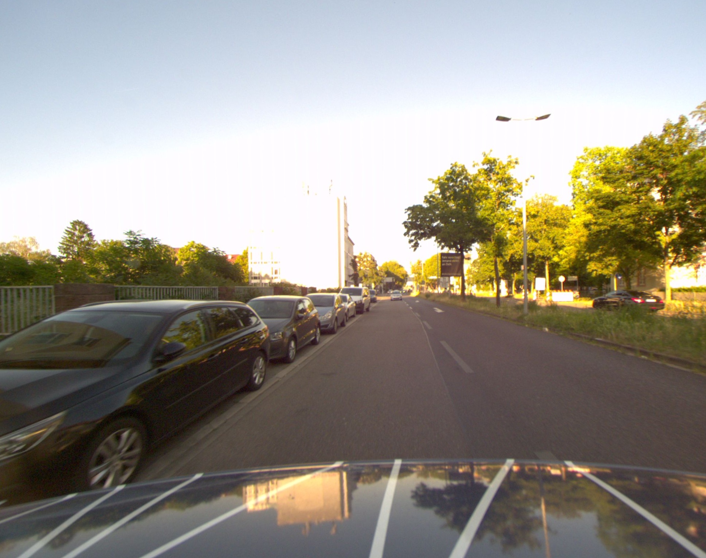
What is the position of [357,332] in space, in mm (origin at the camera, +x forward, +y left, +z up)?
(13400, -279, -2161)

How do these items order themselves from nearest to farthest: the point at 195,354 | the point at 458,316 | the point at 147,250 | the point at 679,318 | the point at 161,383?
the point at 161,383 < the point at 195,354 < the point at 679,318 < the point at 458,316 < the point at 147,250

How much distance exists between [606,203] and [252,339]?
25801 mm

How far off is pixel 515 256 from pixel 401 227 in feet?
105

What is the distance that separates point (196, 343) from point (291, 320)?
3669 millimetres

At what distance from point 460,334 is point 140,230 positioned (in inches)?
1103

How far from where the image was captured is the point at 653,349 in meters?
5.86

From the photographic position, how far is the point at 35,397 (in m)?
2.88

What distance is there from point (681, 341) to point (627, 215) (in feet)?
59.4

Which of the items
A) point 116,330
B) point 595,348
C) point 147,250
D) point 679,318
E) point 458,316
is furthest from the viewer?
point 147,250

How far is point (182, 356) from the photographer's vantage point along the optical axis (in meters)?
4.34

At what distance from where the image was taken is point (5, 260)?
32175 millimetres

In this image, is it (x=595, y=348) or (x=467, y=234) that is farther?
(x=467, y=234)

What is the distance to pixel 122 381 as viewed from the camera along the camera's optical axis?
122 inches

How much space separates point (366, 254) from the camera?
80396mm

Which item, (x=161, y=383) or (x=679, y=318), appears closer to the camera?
(x=161, y=383)

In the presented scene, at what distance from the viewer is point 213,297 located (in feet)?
46.8

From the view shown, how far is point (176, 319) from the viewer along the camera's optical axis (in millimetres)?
4264

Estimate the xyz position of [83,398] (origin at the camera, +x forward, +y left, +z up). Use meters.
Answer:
(2.80, 2.01, -0.91)

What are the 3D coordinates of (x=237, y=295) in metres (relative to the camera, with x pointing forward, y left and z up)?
(16.29, 5.18, -0.79)

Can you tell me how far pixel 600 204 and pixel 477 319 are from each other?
16.0 meters

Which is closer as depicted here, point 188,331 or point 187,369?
point 187,369

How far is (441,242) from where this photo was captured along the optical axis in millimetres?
24344
